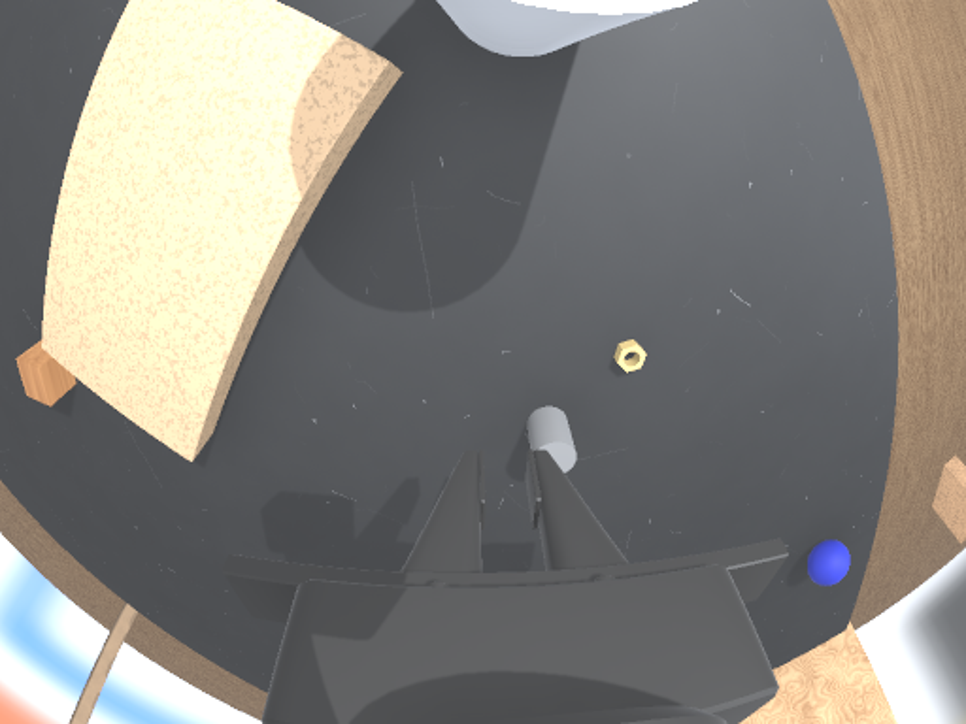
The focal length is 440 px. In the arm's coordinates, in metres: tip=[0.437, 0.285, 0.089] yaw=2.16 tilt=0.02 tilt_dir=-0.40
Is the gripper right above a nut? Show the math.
Nut: pixel (631, 362)
Going straight down, the gripper lands at: (496, 344)
Error right in the image ≈ 0.065 m
Error up in the image ≈ -0.007 m
Image right, in the arm's axes = (cos(yaw), sin(yaw)) = (cos(2.16), sin(2.16)) = (-0.556, 0.831)
Image up, in the arm's axes = (-sin(yaw), cos(yaw)) = (-0.831, -0.556)
Move = error right · image right + error up · image up = 0.065 · (-0.556, 0.831) + (-0.007) · (-0.831, -0.556) = (-0.030, 0.058) m
New position = tip + move = (0.437, 0.285) + (-0.030, 0.058) = (0.407, 0.343) m
Length of the move = √((-0.030)² + 0.058²) = 0.065 m
Lined up (within 0.02 m)? 0.065 ≥ 0.02, so no
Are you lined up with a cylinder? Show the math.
Cylinder: pixel (551, 436)
Going straight down, the gripper lands at: (496, 344)
Error right in the image ≈ 0.026 m
Error up in the image ≈ -0.034 m
Image right, in the arm's axes = (cos(yaw), sin(yaw)) = (cos(2.16), sin(2.16)) = (-0.556, 0.831)
Image up, in the arm's axes = (-sin(yaw), cos(yaw)) = (-0.831, -0.556)
Move = error right · image right + error up · image up = 0.026 · (-0.556, 0.831) + (-0.034) · (-0.831, -0.556) = (0.014, 0.041) m
New position = tip + move = (0.437, 0.285) + (0.014, 0.041) = (0.451, 0.326) m
Length of the move = √(0.014² + 0.041²) = 0.043 m
Lined up (within 0.02 m)? 0.043 ≥ 0.02, so no
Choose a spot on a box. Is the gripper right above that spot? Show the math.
Box: pixel (195, 197)
Going straight down, the gripper lands at: (496, 344)
Error right in the image ≈ -0.119 m
Error up in the image ≈ 0.079 m
Image right, in the arm's axes = (cos(yaw), sin(yaw)) = (cos(2.16), sin(2.16)) = (-0.556, 0.831)
Image up, in the arm's axes = (-sin(yaw), cos(yaw)) = (-0.831, -0.556)
Move = error right · image right + error up · image up = -0.119 · (-0.556, 0.831) + 0.079 · (-0.831, -0.556) = (0.001, -0.143) m
New position = tip + move = (0.437, 0.285) + (0.001, -0.143) = (0.438, 0.142) m
Length of the move = √(0.001² + (-0.143)²) = 0.143 m
Lined up (within 0.02 m)? 0.143 ≥ 0.02, so no
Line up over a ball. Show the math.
Ball: pixel (829, 562)
Going straight down, the gripper lands at: (496, 344)
Error right in the image ≈ 0.292 m
Error up in the image ≈ -0.186 m
Image right, in the arm's axes = (cos(yaw), sin(yaw)) = (cos(2.16), sin(2.16)) = (-0.556, 0.831)
Image up, in the arm's axes = (-sin(yaw), cos(yaw)) = (-0.831, -0.556)
Move = error right · image right + error up · image up = 0.292 · (-0.556, 0.831) + (-0.186) · (-0.831, -0.556) = (-0.008, 0.346) m
New position = tip + move = (0.437, 0.285) + (-0.008, 0.346) = (0.429, 0.631) m
Length of the move = √((-0.008)² + 0.346²) = 0.346 m
Lined up before moving (within 0.02 m)? 0.346 ≥ 0.02, so no
